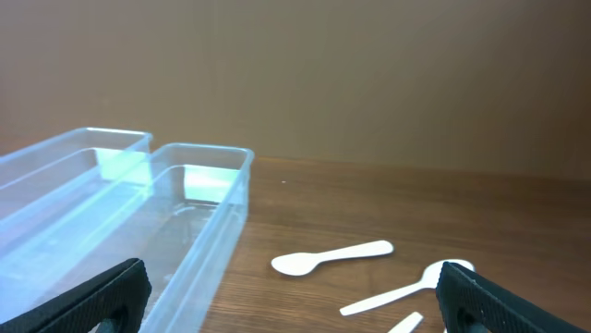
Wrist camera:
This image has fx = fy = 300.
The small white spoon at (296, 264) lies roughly 0.272m from the fingertips.
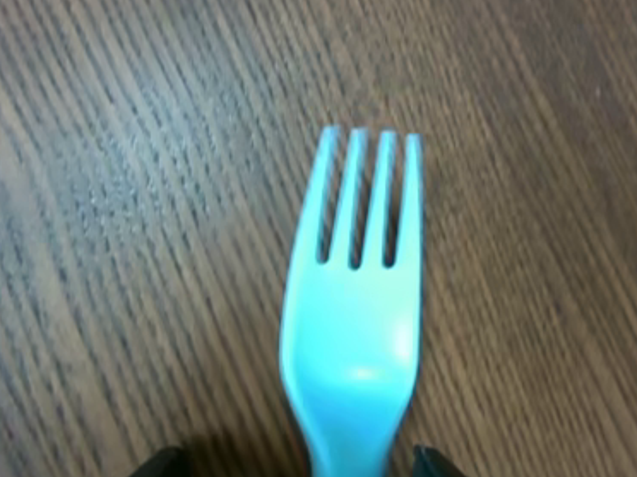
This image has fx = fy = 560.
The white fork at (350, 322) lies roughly 0.029m from the fingertips.
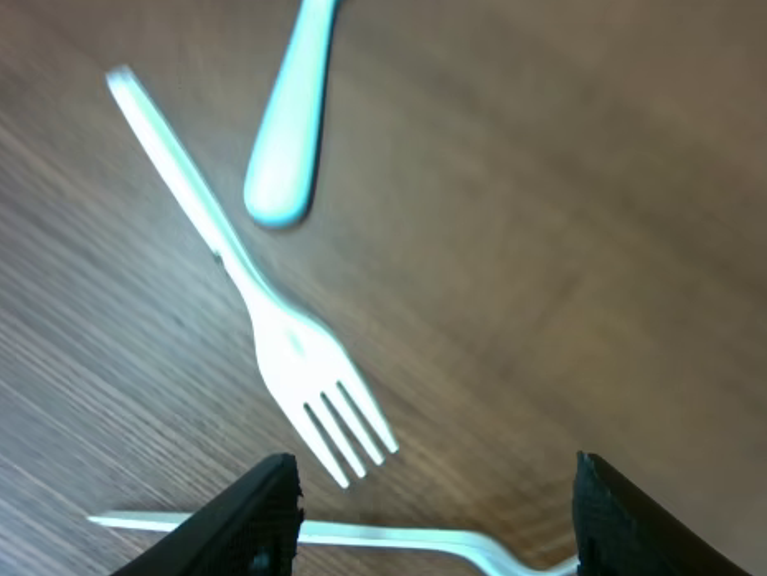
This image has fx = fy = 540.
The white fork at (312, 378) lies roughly 0.090m from the fingertips.
